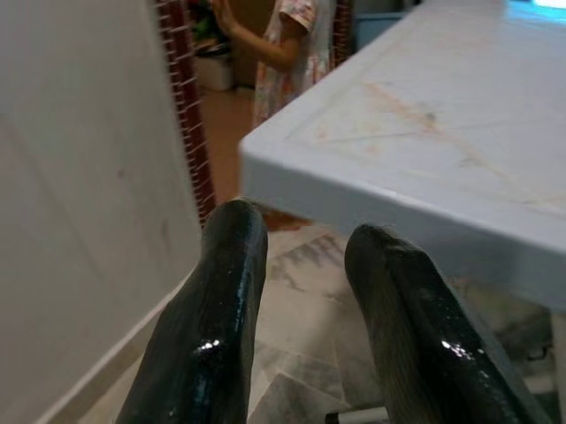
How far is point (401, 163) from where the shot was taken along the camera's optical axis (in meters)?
0.25

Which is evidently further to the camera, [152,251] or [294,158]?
[152,251]

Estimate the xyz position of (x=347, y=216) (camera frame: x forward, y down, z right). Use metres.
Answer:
(0.233, 0.002, 0.041)

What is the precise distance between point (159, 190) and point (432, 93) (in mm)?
644

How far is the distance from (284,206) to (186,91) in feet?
2.01

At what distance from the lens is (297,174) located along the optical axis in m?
0.24

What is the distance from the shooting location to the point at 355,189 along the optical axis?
0.23m

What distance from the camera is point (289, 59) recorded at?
845 millimetres

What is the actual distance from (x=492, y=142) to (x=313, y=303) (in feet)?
2.64

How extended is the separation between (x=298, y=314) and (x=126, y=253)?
471 mm

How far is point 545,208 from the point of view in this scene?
0.21 meters

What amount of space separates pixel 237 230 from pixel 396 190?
16.3 cm

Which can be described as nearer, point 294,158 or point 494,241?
point 494,241

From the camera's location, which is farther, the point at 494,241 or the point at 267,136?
the point at 267,136

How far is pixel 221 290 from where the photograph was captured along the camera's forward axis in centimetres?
6.2

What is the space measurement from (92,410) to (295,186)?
84.4cm

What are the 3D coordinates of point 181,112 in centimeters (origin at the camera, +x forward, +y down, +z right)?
(76.9, -21.8, -22.1)

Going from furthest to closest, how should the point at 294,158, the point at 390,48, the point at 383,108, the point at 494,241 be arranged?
1. the point at 390,48
2. the point at 383,108
3. the point at 294,158
4. the point at 494,241

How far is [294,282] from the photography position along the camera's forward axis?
3.526ft

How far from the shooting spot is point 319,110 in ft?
1.03

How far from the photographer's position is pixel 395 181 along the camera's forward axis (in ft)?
0.76

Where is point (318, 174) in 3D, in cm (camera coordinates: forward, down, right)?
(23.5, -2.6, 2.2)

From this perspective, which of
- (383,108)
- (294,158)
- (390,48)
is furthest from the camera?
(390,48)
